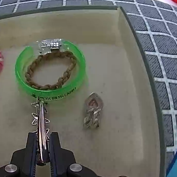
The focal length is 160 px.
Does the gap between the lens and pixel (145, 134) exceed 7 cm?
Yes.
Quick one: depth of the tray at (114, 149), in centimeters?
13.5 cm.
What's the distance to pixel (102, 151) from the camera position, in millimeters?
134 mm.
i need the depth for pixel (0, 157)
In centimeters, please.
12.0 cm.
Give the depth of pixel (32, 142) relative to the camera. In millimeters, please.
95 mm.
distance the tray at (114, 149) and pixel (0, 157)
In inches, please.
4.2 in.
